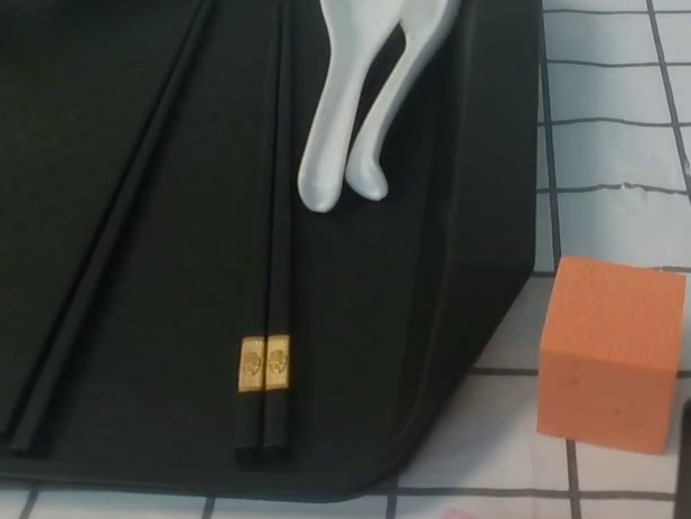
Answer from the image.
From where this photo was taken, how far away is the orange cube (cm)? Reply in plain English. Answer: Looks like 25.4 centimetres.
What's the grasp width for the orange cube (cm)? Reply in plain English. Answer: Probably around 3.4 centimetres.
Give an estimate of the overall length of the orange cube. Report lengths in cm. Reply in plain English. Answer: My estimate is 4.9 centimetres.
